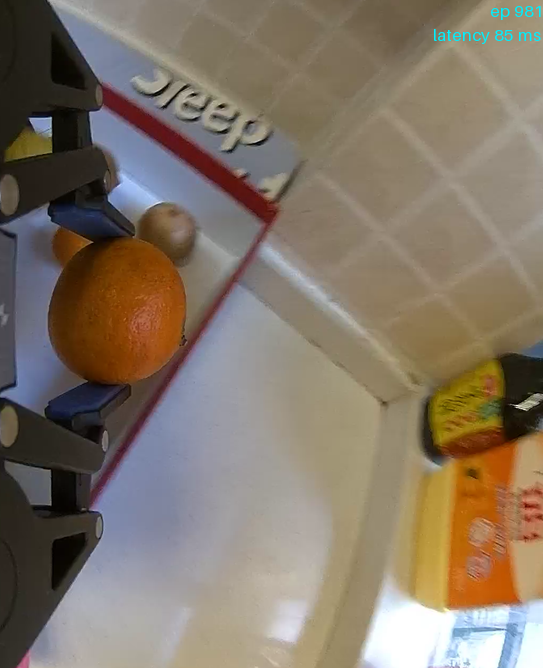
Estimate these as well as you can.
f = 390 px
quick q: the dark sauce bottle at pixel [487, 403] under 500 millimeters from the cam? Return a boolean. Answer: True
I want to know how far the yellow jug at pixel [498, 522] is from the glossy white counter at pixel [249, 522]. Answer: 195 millimeters
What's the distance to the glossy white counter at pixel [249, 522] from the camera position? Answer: 271 millimeters
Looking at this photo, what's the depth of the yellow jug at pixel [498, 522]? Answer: 246 millimeters
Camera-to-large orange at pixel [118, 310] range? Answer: 109 millimeters
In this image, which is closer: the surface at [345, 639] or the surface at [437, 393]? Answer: The surface at [345, 639]
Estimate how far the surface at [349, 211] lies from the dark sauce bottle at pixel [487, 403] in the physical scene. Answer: 208 millimeters
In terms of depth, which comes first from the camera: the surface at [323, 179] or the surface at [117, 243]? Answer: The surface at [117, 243]
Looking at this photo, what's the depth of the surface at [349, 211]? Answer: 307 millimeters
